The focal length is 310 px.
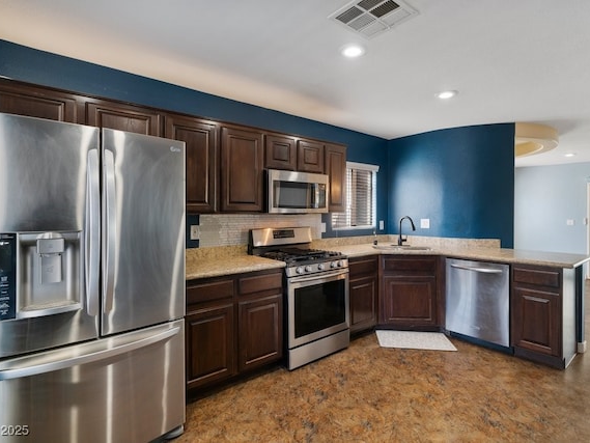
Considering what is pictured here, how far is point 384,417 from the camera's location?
2096 mm

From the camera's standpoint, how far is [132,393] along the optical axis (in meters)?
1.74

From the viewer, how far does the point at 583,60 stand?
224 cm

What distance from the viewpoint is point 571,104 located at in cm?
313

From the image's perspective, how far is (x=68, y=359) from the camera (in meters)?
1.52

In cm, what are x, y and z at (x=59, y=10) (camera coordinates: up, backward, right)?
(120, -182, -134)

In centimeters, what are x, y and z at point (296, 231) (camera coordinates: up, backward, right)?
(-12, -350, 2)

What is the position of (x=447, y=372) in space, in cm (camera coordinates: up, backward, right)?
(-131, -267, 132)

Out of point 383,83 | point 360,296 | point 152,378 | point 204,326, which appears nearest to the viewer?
point 152,378

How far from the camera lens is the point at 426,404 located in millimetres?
2235

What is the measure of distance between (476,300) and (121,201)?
10.9ft

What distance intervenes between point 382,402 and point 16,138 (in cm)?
266

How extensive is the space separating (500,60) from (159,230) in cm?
266

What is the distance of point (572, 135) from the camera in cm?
432

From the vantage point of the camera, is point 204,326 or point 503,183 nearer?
point 204,326

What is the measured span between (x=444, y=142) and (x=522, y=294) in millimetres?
2135

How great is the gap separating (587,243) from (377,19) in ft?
23.6

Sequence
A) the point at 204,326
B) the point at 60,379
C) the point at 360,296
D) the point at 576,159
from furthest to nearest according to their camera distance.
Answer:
the point at 576,159
the point at 360,296
the point at 204,326
the point at 60,379

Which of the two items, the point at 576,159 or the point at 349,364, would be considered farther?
the point at 576,159

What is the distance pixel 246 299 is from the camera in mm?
2484

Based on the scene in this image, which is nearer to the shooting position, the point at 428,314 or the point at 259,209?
the point at 259,209

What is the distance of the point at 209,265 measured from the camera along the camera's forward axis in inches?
102

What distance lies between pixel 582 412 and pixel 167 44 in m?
3.78
